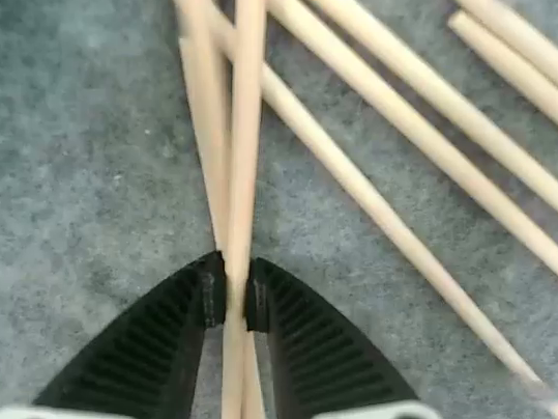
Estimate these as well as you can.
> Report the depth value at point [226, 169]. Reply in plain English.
The z-distance from the camera to point [226, 169] is 136 millimeters.
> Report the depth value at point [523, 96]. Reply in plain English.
The z-distance from the camera to point [523, 96] is 148 millimeters.
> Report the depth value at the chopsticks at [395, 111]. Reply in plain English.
The z-distance from the camera to the chopsticks at [395, 111] is 139 millimeters.
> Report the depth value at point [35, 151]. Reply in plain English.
The z-distance from the camera to point [35, 151] is 127 millimeters.
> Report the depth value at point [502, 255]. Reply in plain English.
The z-distance from the camera to point [502, 255] is 169 millimeters.
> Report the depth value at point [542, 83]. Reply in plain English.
The z-distance from the camera to point [542, 83] is 142 millimeters.
